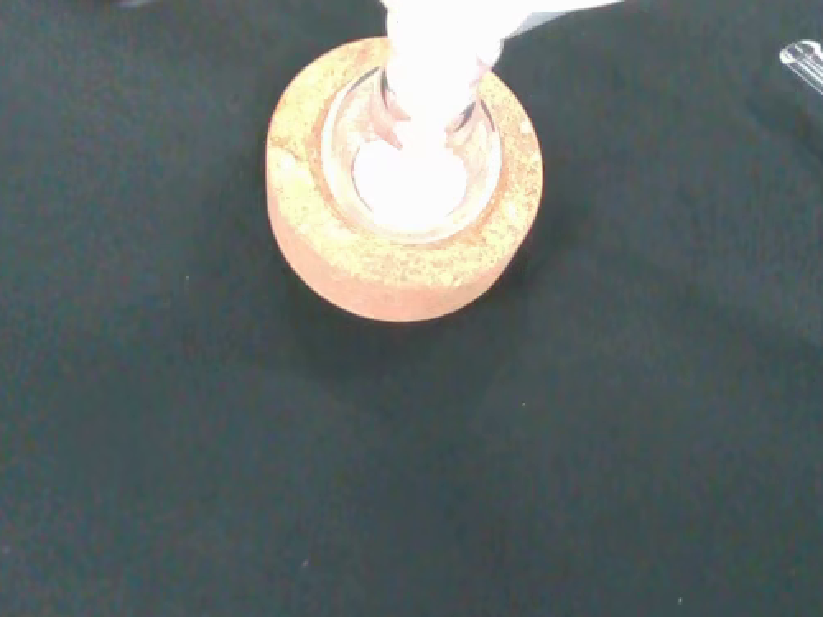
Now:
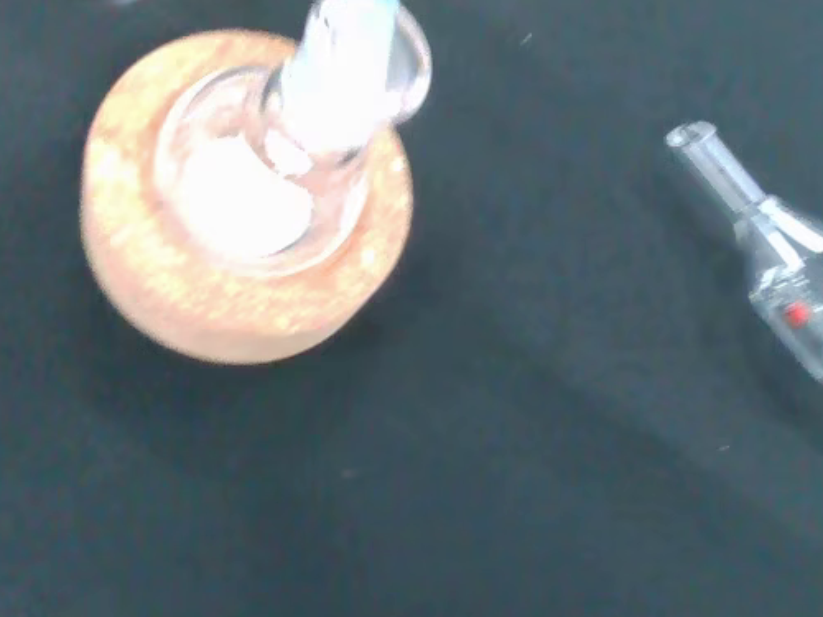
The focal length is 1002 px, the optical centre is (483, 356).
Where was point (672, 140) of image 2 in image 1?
[783, 59]
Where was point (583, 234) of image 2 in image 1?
[708, 162]
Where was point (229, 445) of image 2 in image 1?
[417, 392]
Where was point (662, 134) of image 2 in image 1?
[772, 54]
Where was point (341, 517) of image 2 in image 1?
[521, 444]
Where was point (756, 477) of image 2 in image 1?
out of view
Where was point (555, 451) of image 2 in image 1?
[708, 365]
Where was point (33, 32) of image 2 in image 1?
[207, 68]
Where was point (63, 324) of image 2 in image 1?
[268, 309]
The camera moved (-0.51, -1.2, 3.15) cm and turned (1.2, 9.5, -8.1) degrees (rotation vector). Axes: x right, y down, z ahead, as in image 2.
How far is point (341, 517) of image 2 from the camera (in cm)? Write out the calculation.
Match in image 1: (521, 444)
Lens distortion: small
With the camera's turn undone = (521, 444) rotated by (-1.2, -9.5, 8.1) degrees = (340, 459)
Shift in y = 459 - 517 = -58 px
Pixels from centre = 459 - 356 = 103 px
Depth = (focal length * move down - pixels from centre * move ahead) / shift = (1002 * (-1.2) - 103 * 3.15) / (-58) = (-1202.4 - 324.45) / (-58) = -1526.85 / (-58) = 26.3 cm
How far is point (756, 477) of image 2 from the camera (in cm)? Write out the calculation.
Match in image 1: out of view, so can't triangulate
Estimated depth ~ 32.4 cm
